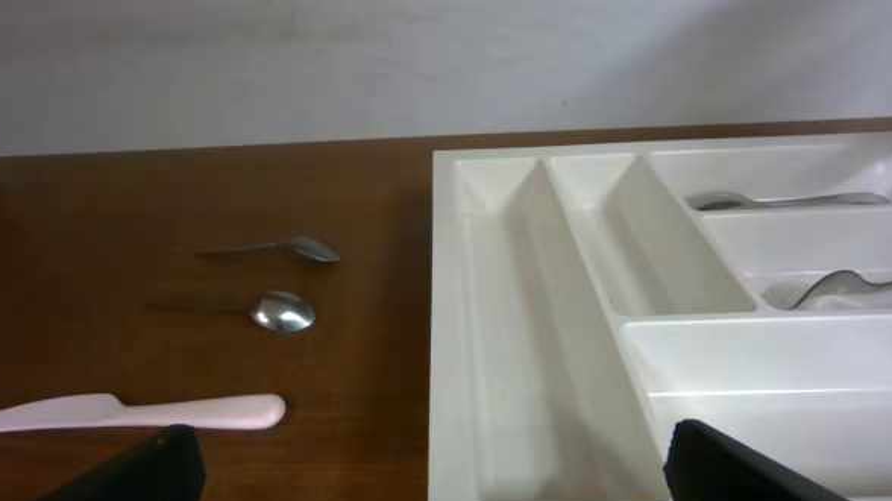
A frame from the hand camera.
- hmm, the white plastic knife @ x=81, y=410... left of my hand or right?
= left
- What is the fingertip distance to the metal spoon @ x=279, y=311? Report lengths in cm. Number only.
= 25.5
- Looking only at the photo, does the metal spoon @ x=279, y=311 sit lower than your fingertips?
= no
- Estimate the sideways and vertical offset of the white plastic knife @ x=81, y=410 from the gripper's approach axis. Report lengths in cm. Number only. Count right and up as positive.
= (-20.4, -12.1)
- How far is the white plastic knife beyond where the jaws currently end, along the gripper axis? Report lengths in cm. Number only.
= 14.5
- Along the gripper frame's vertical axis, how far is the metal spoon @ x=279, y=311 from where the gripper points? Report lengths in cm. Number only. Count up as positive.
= -9.4
